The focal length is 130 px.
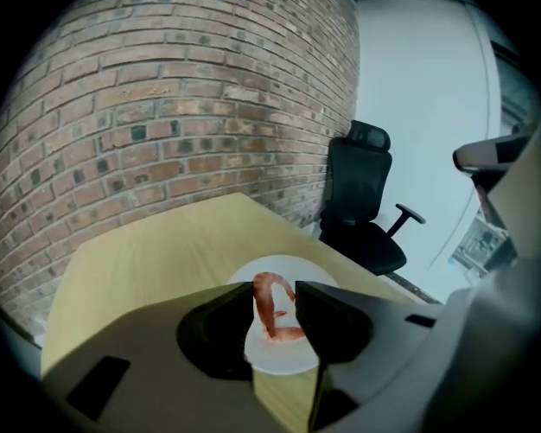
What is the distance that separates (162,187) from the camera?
0.325m

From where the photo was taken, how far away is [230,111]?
0.348 m

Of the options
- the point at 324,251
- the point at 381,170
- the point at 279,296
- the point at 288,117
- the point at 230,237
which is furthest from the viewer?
the point at 381,170

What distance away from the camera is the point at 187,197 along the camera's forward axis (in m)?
0.392

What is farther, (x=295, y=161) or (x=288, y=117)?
(x=295, y=161)

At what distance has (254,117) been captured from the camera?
0.406 metres

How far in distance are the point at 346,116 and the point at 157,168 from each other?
3.804ft

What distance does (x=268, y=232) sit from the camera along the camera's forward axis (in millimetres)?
283

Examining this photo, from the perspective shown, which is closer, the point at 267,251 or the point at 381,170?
the point at 267,251

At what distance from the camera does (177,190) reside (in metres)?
0.361

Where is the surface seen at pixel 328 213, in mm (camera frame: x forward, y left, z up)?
(609, -288, 13)

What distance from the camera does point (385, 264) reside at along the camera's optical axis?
54.5cm

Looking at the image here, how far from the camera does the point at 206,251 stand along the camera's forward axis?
0.734ft

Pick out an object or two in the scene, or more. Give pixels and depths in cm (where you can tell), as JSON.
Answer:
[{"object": "curled shrimp", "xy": [263, 297]}, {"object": "black office chair", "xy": [358, 202], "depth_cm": 84.3}, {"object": "brick wall", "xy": [185, 107]}]

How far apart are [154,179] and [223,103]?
31.4cm

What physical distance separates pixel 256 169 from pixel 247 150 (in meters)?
0.086

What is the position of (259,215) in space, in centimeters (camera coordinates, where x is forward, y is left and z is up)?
(34.5, 2.9, 0.2)

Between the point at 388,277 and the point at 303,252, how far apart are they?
4.486 feet
